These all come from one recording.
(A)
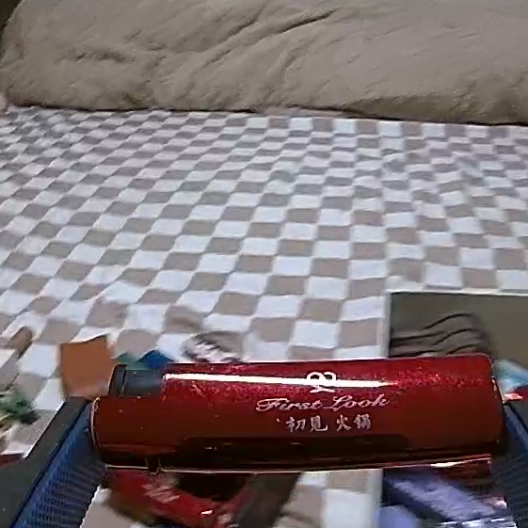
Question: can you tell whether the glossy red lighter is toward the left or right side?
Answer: right

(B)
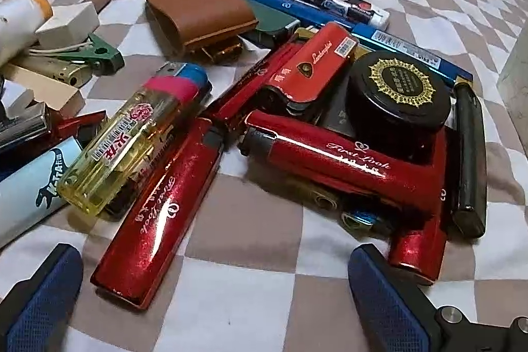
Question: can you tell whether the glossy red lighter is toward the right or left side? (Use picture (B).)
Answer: left

